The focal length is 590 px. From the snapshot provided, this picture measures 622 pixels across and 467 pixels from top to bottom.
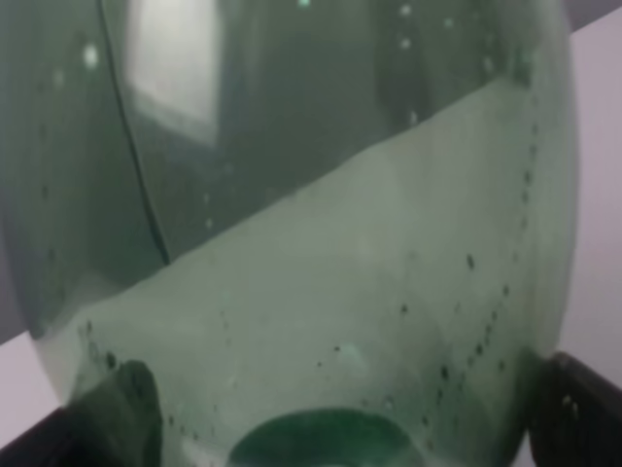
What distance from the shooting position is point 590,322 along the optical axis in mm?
251

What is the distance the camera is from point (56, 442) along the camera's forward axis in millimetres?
91

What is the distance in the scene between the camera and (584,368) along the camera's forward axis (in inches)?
4.22

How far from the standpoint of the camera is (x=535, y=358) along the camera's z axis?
0.778 ft

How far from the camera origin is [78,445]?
9.4 centimetres

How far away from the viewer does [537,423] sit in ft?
0.387
